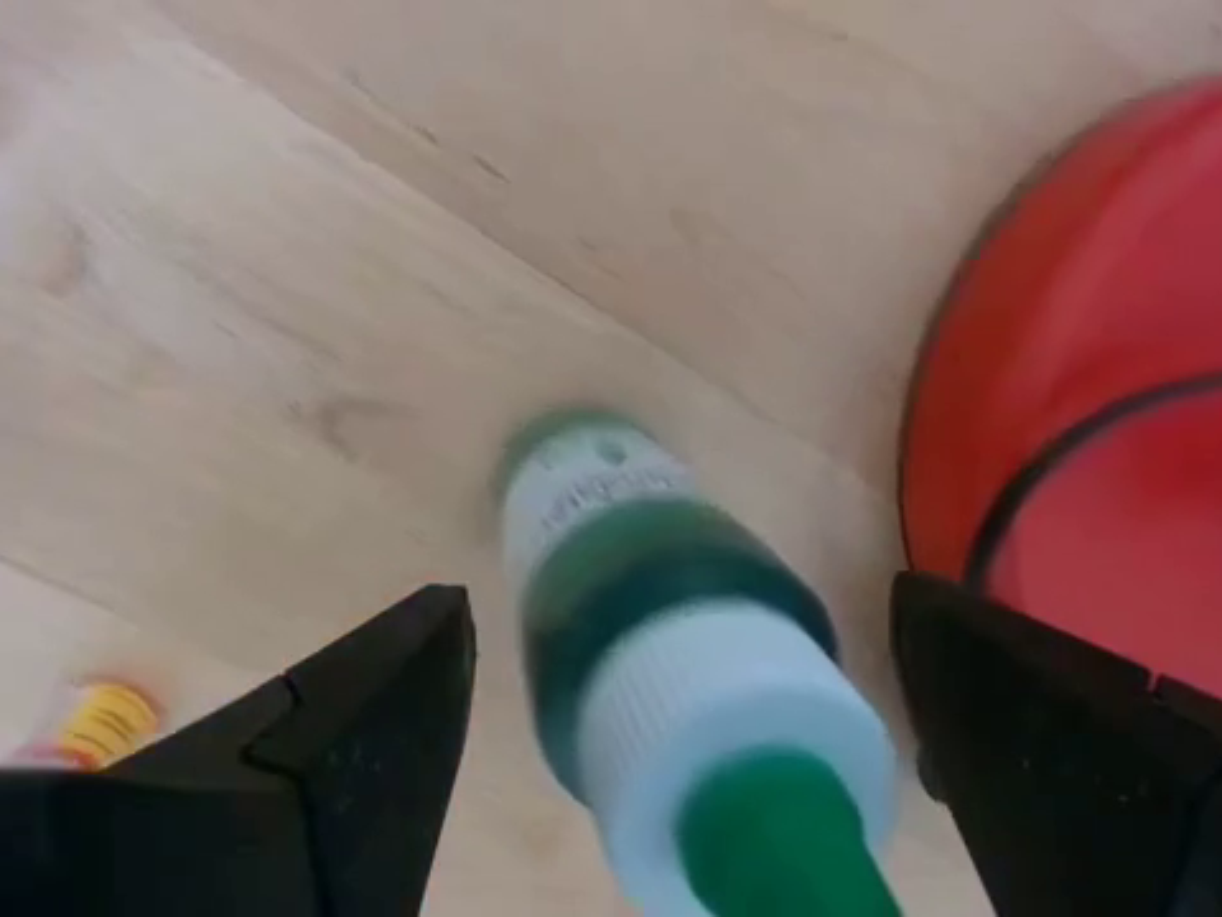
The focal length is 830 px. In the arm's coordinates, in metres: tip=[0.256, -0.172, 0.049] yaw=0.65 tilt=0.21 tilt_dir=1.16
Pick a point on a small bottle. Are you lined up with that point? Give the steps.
Small bottle: at (714, 734)
Where the gripper would land: (684, 601)
Gap right in the image ≈ -0.008 m, ignoring height (the point only appears right of the landing spot because of the viewpoint)
Gap up in the image ≈ 0.006 m, ignoring height (the point only appears below the landing spot because of the viewpoint)
Image right, in the arm's axes = (cos(yaw), sin(yaw)) = (cos(0.65), sin(0.65)) = (0.796, 0.605)
Image up, in the arm's axes = (-sin(yaw), cos(yaw)) = (-0.605, 0.796)
Move = gap right · image right + gap up · image up = -0.008 · (0.796, 0.605) + 0.006 · (-0.605, 0.796) = (-0.010, 0.000) m
Target = tip + move = (0.256, -0.172) + (-0.010, 0.000) = (0.246, -0.172) m
Length of the move = √((-0.010)² + 0.000²) = 0.010 m
Lined up (within 0.02 m)? 0.010 < 0.02, so yes
